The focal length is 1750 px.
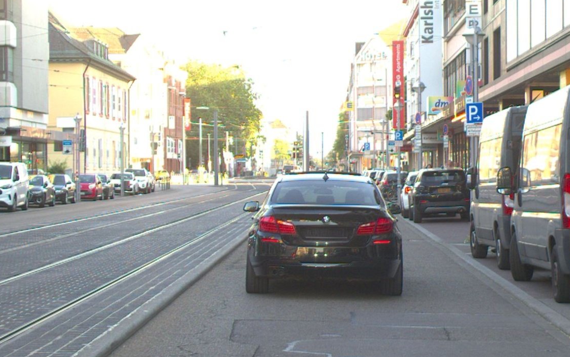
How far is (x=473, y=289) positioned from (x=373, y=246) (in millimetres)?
3519

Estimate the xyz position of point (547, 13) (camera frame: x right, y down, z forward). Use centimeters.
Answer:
(725, -452, 4809)

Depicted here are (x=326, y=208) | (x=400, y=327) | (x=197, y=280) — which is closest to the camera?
(x=400, y=327)

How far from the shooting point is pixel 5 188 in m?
67.2

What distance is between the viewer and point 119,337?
1513 centimetres

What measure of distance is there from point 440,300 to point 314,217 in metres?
2.25

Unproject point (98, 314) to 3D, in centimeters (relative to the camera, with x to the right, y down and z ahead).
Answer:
(-188, 136, 1774)

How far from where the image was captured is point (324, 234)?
19.7 metres

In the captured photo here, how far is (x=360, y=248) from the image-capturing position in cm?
1977

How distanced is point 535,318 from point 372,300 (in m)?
2.54

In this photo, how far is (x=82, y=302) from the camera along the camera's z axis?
19.1 m

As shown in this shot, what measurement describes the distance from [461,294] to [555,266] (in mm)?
1262

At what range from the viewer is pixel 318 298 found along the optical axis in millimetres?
21141

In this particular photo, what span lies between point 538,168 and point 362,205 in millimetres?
3556

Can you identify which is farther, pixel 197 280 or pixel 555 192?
pixel 197 280

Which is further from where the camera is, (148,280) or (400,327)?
(148,280)

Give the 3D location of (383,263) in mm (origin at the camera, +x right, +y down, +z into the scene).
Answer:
(1121, 958, 19870)

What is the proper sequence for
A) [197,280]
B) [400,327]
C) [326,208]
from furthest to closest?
[197,280]
[326,208]
[400,327]

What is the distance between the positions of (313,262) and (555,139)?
11.7ft

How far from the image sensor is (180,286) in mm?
21928

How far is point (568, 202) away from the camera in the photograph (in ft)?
65.0

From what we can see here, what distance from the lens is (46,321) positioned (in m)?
17.0
